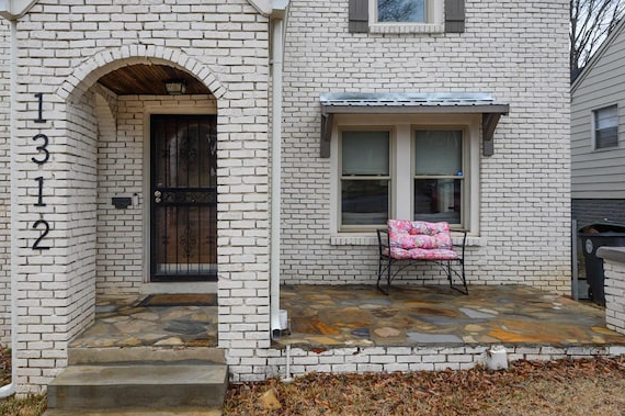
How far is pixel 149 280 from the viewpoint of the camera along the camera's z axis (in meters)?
5.32

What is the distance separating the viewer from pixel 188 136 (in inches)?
214

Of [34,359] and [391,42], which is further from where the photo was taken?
[391,42]

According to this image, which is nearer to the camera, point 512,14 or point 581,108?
point 512,14

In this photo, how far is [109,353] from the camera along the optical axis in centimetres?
347

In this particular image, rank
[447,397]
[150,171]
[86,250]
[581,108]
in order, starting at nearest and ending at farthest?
[447,397], [86,250], [150,171], [581,108]

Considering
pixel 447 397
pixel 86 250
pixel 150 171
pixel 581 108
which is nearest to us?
pixel 447 397

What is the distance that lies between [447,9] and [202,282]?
196 inches

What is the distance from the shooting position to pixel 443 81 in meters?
6.13

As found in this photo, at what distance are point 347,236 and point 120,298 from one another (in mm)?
3027

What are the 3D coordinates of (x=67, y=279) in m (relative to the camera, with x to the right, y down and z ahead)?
(-1.98, 0.58, 3.46)

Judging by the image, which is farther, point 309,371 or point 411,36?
point 411,36

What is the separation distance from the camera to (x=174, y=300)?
5024mm

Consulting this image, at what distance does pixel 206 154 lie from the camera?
5.44m

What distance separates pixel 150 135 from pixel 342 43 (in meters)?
2.90

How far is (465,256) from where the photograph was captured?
6166 millimetres

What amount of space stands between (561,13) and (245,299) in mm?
6015

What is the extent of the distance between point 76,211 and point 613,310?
4.93m

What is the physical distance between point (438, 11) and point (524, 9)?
121 centimetres

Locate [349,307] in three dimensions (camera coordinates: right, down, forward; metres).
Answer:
(0.40, 1.11, 4.82)

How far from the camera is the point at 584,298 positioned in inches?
276

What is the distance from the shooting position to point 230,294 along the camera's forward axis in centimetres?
351

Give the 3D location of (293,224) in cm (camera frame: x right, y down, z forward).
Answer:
(-27, 23, 609)
